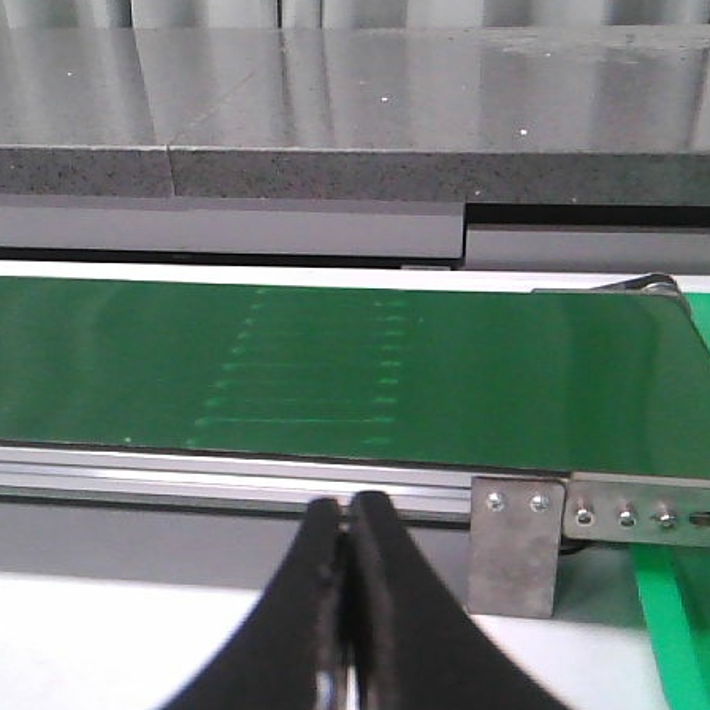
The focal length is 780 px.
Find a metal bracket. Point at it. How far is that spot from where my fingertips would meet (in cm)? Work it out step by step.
Where the fingertips would meet: pixel (362, 555), depth: about 11.7 cm
Metal bracket: pixel (514, 511), depth: about 29.0 cm
Ahead = object depth - fingertip depth = 29.0 - 11.7 = 17.3 cm
Right of the fingertips: about 6.1 cm
Down from the fingertips: about 3.1 cm
Straight-line distance = sqrt(ahead^2 + right^2 + down^2) = sqrt(17.3^2 + 6.1^2 + 3.1^2) = 18.6 cm
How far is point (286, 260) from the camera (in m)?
0.62
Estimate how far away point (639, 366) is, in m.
0.35
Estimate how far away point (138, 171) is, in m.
0.58
